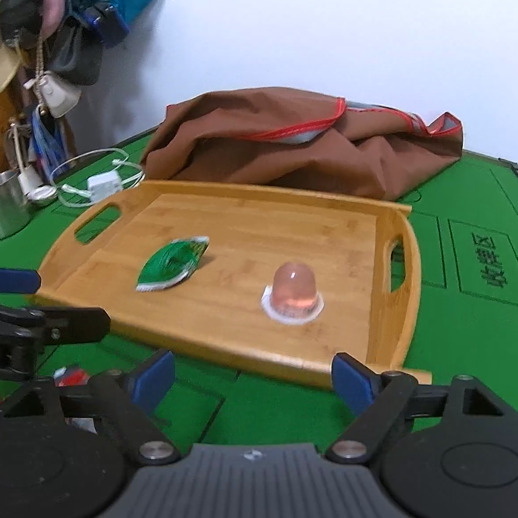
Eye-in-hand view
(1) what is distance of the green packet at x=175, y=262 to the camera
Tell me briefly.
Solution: I'd say 28.7 centimeters.
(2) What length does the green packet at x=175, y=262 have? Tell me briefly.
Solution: It's 8.0 centimeters long.
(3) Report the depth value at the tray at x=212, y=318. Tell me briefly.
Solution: That's 26.1 centimeters.
